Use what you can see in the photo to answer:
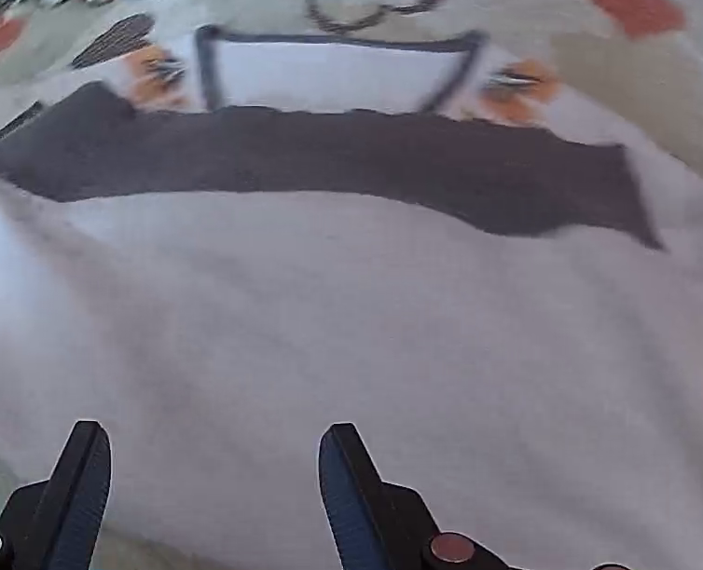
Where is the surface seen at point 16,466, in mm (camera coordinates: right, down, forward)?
(-133, 76, 196)

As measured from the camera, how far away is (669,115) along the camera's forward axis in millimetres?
298

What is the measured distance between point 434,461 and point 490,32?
0.280m

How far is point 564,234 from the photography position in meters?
0.226

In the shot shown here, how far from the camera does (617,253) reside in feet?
0.724

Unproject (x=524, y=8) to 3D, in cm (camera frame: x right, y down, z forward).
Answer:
(13.0, -18.7, 35.5)

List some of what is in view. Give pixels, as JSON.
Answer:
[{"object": "dark grey band", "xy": [315, 167]}]

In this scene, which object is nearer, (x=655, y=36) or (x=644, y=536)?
(x=644, y=536)

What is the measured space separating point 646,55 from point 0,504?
44.0 centimetres

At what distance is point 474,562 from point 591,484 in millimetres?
106

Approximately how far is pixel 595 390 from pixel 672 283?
0.256ft

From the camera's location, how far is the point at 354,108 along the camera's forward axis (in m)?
0.298

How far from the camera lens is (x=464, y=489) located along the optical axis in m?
0.169

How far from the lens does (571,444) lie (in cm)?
17.0

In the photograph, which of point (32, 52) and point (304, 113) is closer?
point (304, 113)

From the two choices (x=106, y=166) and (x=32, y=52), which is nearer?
(x=106, y=166)

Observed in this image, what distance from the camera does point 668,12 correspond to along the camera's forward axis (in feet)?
1.162

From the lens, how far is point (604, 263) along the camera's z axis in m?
0.214
